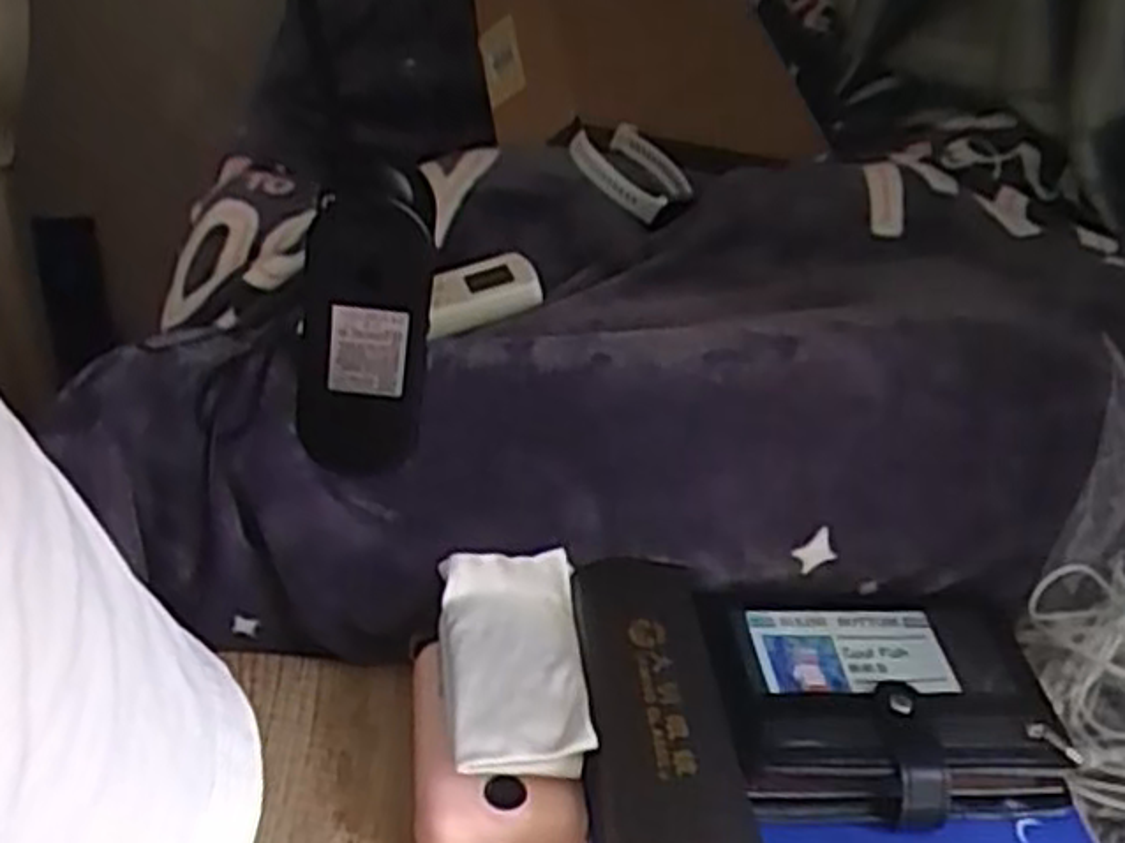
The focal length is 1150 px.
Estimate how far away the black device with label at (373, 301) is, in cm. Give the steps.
Endpoints: (377, 165), (353, 473)
Actual size ≈ 13.1 cm
Size in pixels = √((377 - 353)² + (473 - 165)²) = 309 px
Distance from the camera = focal length × actual size / size in pixels = 1150 × 13.1 / 309 = 48.8 cm
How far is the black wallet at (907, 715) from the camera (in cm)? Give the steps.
Endpoints: (727, 715), (1063, 729)
Actual size ≈ 14.8 cm
Size in pixels = √((1063 - 727)² + (729 - 715)²) = 336 px
Distance from the camera = focal length × actual size / size in pixels = 1150 × 14.8 / 336 = 50.7 cm
